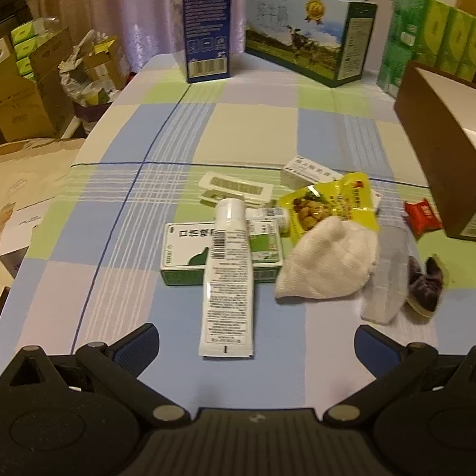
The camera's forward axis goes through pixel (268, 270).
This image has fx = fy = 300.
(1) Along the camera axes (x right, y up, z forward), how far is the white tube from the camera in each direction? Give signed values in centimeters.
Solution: (-2.6, -1.9, 26.0)
